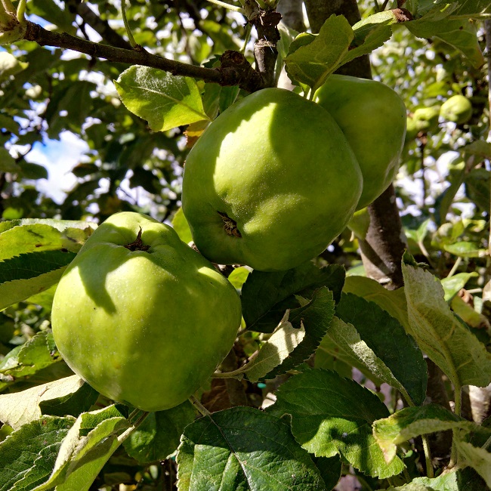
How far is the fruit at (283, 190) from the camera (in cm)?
27.3
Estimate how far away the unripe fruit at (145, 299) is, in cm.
26.2
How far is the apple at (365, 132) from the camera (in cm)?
33.0
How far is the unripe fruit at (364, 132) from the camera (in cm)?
33.0
